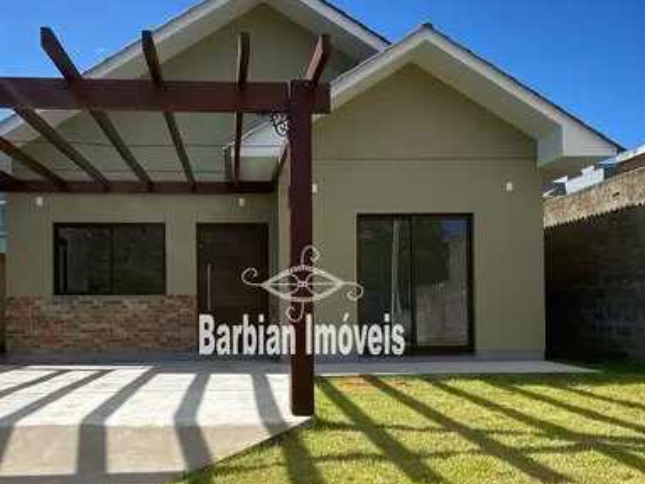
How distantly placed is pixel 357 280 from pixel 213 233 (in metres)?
3.09

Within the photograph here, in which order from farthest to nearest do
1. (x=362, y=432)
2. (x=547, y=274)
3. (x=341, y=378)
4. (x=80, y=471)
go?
(x=547, y=274) → (x=341, y=378) → (x=362, y=432) → (x=80, y=471)

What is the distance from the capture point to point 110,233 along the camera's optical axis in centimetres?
1083

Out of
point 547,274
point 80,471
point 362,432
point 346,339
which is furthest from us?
point 547,274

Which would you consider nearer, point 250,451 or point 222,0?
point 250,451

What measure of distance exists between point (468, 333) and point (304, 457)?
6.05 metres

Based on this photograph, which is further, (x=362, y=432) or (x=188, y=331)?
(x=188, y=331)

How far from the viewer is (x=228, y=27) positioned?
1133cm

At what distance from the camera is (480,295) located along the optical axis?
9.69 metres

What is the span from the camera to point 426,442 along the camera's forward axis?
183 inches

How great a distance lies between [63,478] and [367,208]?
22.0ft

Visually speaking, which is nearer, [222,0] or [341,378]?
[341,378]

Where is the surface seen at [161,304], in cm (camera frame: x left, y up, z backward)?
(302, -120, -1069)

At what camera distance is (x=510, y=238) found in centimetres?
984

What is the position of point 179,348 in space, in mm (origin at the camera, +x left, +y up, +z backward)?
(2682, -2010, -10653)

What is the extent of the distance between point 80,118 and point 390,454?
891cm

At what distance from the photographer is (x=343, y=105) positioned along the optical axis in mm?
9673

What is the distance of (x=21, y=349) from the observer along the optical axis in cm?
1026

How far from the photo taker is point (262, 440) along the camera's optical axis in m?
4.64

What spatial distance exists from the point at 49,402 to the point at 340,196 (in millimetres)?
5410

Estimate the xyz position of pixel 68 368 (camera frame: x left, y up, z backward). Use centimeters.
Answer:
(416, -208, -915)

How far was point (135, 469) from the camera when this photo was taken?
13.0 feet

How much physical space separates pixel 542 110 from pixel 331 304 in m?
4.20
